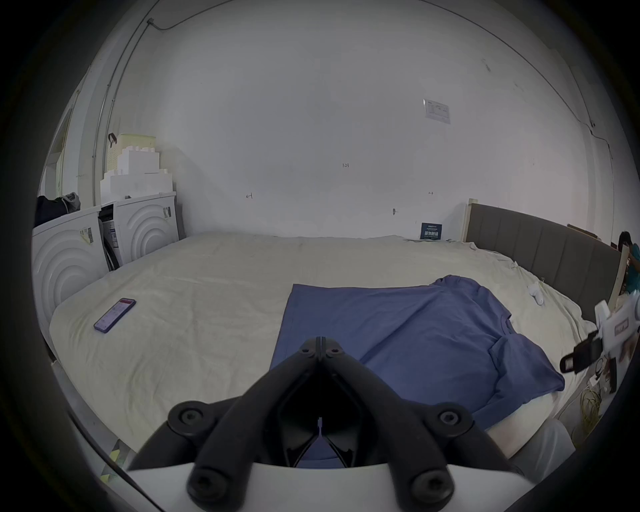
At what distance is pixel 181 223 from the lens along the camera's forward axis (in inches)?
49.90

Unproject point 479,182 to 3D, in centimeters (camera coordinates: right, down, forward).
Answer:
(124.2, -58.0, 105.5)

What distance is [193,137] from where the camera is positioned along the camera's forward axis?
3.411 feet

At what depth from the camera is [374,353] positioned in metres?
0.315

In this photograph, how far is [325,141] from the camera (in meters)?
1.059

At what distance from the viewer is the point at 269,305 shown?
45.6cm

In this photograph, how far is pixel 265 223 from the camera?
4.091 feet

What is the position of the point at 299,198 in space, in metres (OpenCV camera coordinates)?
(-0.136, -0.376, 1.187)

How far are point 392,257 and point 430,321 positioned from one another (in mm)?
452

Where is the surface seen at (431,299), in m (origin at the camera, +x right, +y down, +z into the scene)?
(0.308, 0.118, 0.459)

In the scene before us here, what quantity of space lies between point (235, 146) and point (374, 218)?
1.072 meters

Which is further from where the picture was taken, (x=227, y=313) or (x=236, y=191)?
(x=236, y=191)

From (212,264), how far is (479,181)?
1826 mm

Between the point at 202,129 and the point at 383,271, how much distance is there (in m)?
1.542

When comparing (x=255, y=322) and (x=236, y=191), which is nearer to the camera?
(x=255, y=322)

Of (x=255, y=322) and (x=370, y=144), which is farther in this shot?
(x=370, y=144)

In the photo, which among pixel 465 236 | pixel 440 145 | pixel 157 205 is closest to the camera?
pixel 157 205

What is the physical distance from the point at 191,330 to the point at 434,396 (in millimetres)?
493

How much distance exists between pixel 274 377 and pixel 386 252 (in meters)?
0.877

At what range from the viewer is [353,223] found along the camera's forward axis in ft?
4.018

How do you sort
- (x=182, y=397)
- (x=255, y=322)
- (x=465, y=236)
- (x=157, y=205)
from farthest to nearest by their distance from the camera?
(x=465, y=236)
(x=157, y=205)
(x=255, y=322)
(x=182, y=397)

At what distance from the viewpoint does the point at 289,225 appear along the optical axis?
1.246 m

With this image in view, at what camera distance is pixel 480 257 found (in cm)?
77.3
